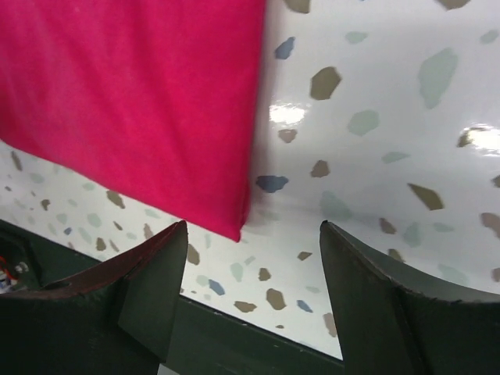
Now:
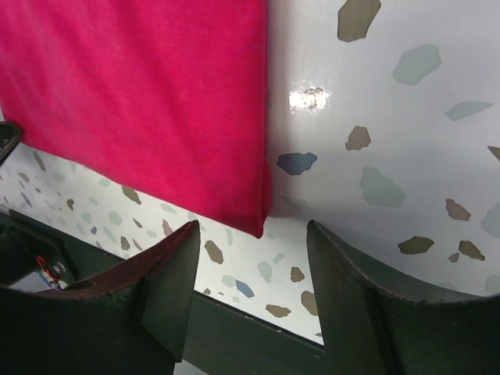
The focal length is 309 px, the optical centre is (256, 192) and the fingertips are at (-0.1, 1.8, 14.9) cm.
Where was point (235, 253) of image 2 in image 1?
[211, 255]
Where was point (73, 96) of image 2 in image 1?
[76, 110]
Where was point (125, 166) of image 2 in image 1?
[119, 175]
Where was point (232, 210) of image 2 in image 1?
[216, 216]
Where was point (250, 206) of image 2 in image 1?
[233, 213]
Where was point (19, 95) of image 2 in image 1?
[14, 101]
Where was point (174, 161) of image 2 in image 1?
[168, 174]
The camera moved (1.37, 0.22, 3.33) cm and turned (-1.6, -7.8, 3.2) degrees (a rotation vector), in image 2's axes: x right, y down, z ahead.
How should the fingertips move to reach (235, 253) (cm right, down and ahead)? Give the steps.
Match in image 1: (211, 255)
Lens distortion: small
Without the rotation = (211, 255) rotated by (1.6, 7.8, -3.2) degrees = (257, 247)
Parallax in x = 257 - 235 = 22 px
Pixels from centre = 257 - 256 = 1 px
Depth = (focal length * move right - pixels from centre * move ahead) / parallax = (309 * 1.37 - 1 * 3.33) / 22 = (423.33 - 3.33) / 22 = 420 / 22 = 19.1 cm
Right of the camera = (x - centre x) * depth / focal length = (235 - 256) * 19.1 / 309 = -1.3 cm
Down from the camera = (y - centre y) * depth / focal length = (253 - 192) * 19.1 / 309 = 3.8 cm
From the fingertips = (right, down, depth) - fingertips = (-1.3, 3.8, 19.1) - (-0.1, 1.8, 14.9) = (-1.2, 2.0, 4.2) cm
Between the fingers? no
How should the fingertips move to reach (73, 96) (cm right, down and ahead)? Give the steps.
Match in image 1: (76, 110)
Lens distortion: small
Without the rotation = (76, 110) rotated by (1.6, 7.8, -3.2) degrees = (123, 115)
Parallax in x = 123 - 73 = 50 px
Pixels from centre = 123 - 256 = -133 px
Depth = (focal length * move right - pixels from centre * move ahead) / parallax = (309 * 1.37 - (-133) * 3.33) / 50 = (423.33 - (-442.89)) / 50 = 866.22 / 50 = 17.3 cm
Right of the camera: about -10.4 cm
Down from the camera: about -5.4 cm
From the fingertips = (right, down, depth) - fingertips = (-10.4, -5.4, 17.3) - (-0.1, 1.8, 14.9) = (-10.3, -7.2, 2.4) cm
Between the fingers? no
